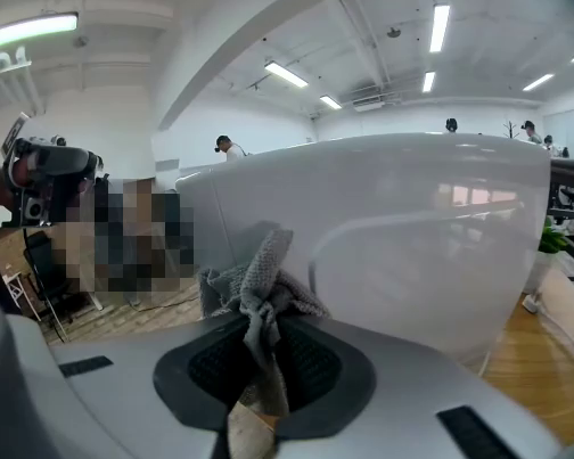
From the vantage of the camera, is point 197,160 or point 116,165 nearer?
point 116,165

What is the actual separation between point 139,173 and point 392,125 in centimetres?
634.3

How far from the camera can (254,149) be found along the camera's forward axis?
3.787 m

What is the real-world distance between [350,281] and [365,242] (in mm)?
28

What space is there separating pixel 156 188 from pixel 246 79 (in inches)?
109.35

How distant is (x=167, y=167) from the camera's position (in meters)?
2.346

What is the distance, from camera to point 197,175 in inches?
3.86

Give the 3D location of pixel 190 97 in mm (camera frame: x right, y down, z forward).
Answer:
(-1089, -1541, 1512)

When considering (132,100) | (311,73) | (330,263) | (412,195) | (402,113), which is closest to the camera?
(412,195)

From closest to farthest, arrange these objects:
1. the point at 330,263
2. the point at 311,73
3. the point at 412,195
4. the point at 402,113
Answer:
1. the point at 412,195
2. the point at 330,263
3. the point at 311,73
4. the point at 402,113

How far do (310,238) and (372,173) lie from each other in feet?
0.163

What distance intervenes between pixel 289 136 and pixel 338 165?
17.492 feet

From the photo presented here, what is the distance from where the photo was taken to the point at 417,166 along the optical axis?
77 mm

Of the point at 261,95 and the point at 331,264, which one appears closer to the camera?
the point at 331,264

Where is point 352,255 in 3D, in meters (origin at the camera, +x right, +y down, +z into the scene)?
(0.041, 0.016, 0.104)

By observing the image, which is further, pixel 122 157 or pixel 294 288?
pixel 122 157

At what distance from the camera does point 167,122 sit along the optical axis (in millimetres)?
1918

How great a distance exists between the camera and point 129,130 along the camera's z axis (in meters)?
1.734

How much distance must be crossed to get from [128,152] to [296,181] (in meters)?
3.081

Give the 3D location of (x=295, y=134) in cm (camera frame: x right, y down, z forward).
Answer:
(29.5, -287.7, 485.4)

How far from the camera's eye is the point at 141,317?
1301 mm

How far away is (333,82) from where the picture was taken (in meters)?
3.709

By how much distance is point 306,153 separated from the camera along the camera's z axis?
0.326 ft
